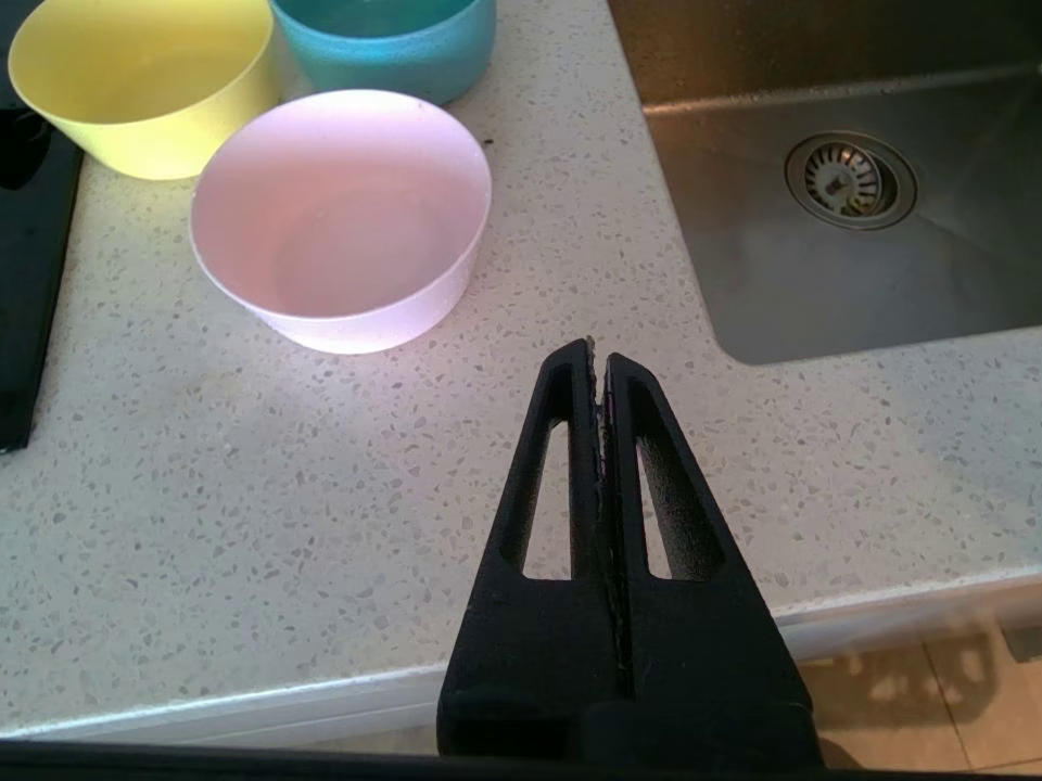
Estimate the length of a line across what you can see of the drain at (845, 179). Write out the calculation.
Physical size ≈ 11.9 cm
Edge pixels: (786, 167), (915, 193)
Size in pixels = √((915 − 786)² + (193 − 167)²) = 132 px
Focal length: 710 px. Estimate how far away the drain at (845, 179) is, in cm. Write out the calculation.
Depth = focal length × physical size ÷ size in pixels = 710 × 11.9 ÷ 132 = 64.0 cm
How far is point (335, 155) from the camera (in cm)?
31.5
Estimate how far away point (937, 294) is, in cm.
58.5
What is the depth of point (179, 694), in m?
0.243
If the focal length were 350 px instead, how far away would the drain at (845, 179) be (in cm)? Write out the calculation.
Depth = focal length × physical size ÷ size in pixels = 350 × 11.9 ÷ 132 = 31.6 cm
